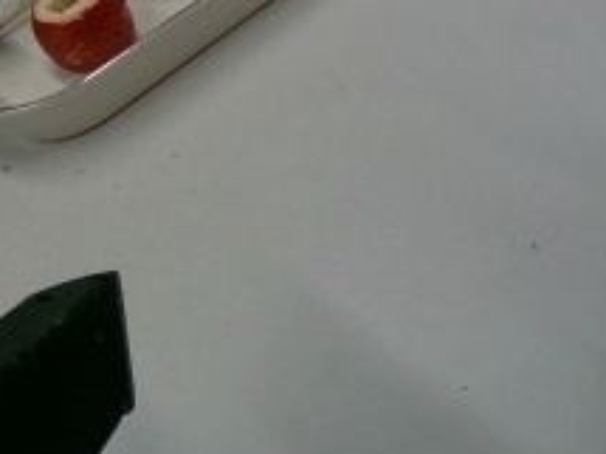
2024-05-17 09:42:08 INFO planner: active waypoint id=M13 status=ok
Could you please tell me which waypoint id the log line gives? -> The waypoint id in the log line is M13.
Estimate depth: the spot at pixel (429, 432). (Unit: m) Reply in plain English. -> 0.112 m from the camera.
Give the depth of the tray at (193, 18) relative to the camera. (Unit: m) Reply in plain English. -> Looks like 0.193 m.
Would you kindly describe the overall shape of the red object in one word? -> Round
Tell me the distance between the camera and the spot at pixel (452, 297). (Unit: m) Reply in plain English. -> Somewhere near 0.128 m.
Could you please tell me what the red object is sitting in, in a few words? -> In a white tray
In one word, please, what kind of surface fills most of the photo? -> Tabletop
